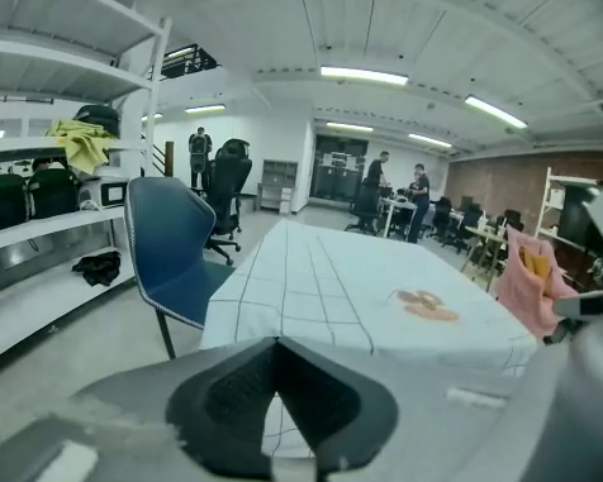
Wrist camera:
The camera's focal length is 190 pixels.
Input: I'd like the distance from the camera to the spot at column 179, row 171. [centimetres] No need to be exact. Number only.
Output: 458
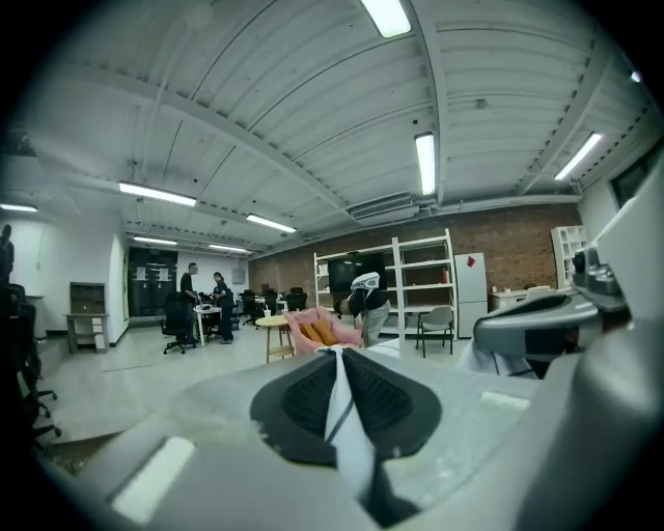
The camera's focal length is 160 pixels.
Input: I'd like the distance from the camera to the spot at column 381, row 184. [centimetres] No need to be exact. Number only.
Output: 265
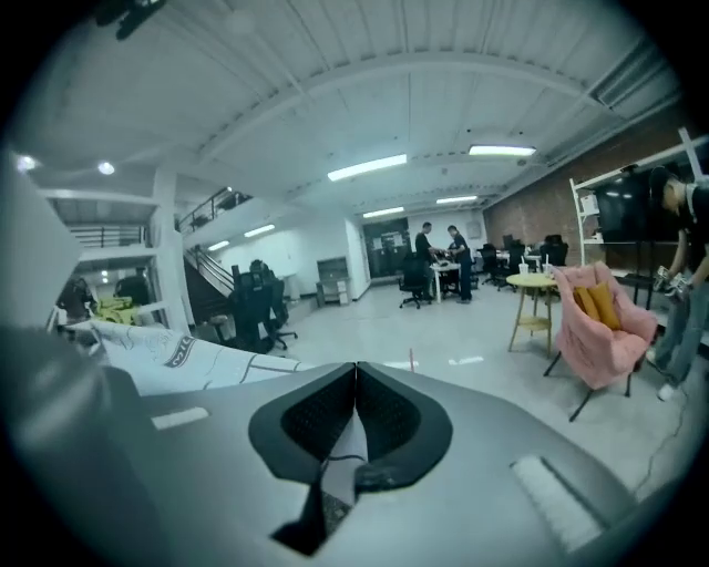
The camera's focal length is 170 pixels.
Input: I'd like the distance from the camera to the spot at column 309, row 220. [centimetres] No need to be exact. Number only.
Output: 456
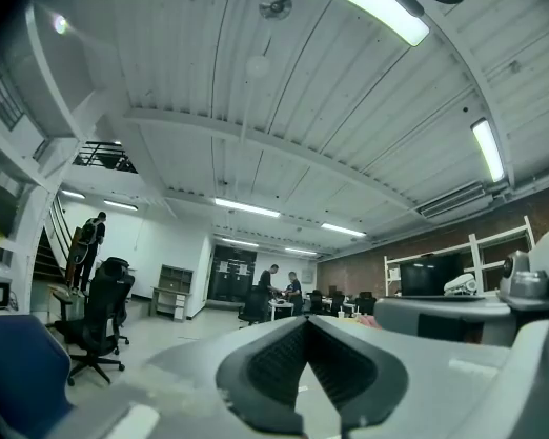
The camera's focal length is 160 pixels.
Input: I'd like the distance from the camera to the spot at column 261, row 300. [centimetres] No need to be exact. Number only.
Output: 354
